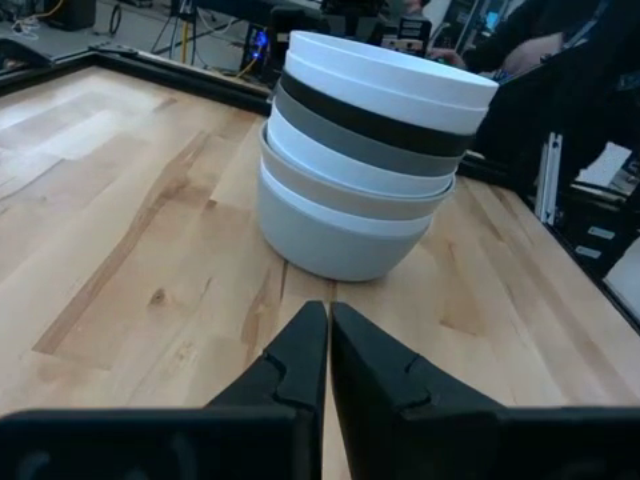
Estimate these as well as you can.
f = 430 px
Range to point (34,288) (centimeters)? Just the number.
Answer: 22.9
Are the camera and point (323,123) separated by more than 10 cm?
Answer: yes
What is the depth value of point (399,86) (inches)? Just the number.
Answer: 9.6
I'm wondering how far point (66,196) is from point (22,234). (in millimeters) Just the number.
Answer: 50
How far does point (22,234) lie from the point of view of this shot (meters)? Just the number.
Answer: 0.257
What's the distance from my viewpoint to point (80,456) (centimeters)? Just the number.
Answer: 3.4
